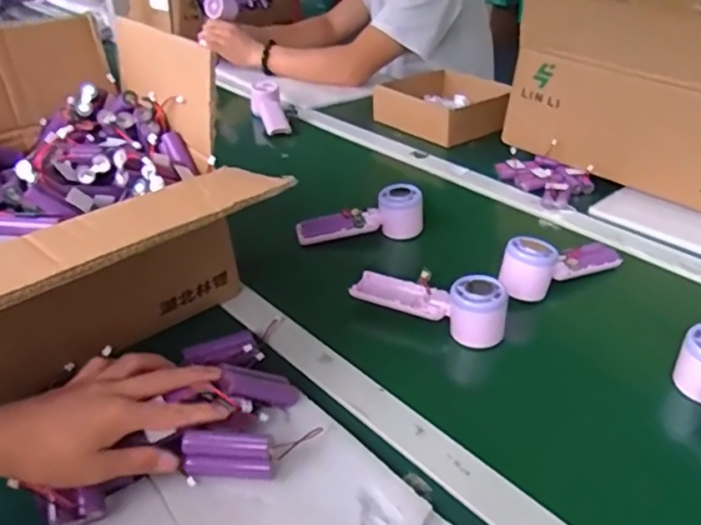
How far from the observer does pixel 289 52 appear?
135.1 cm

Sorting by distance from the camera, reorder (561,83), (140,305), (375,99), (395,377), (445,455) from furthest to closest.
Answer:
1. (375,99)
2. (561,83)
3. (395,377)
4. (140,305)
5. (445,455)

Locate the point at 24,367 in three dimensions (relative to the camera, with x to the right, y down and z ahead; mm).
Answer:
(-277, 90, 533)

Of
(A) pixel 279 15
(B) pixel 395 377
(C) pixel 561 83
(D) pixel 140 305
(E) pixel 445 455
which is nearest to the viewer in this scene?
(E) pixel 445 455

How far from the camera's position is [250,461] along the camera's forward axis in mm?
455

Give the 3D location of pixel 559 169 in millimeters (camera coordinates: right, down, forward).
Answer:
(325, -145, 936)

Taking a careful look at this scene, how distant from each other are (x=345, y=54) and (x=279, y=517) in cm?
110.2

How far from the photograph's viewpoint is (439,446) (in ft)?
1.643

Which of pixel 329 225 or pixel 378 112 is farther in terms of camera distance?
pixel 378 112

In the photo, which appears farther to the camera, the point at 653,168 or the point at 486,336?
the point at 653,168

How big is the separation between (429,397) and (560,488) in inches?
5.95

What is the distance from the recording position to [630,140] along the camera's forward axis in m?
0.843

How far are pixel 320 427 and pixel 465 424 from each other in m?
0.182

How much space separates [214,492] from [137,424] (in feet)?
0.248

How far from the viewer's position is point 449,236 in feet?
3.597

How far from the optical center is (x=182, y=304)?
62.5 cm

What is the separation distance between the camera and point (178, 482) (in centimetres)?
46.0

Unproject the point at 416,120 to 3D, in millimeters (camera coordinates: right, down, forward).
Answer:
(130, -279, 1191)

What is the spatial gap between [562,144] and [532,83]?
0.104 meters

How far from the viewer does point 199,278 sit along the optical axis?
24.57 inches

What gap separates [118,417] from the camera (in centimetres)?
44.5

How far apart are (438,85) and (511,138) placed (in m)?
0.323

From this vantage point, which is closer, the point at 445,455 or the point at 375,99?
the point at 445,455
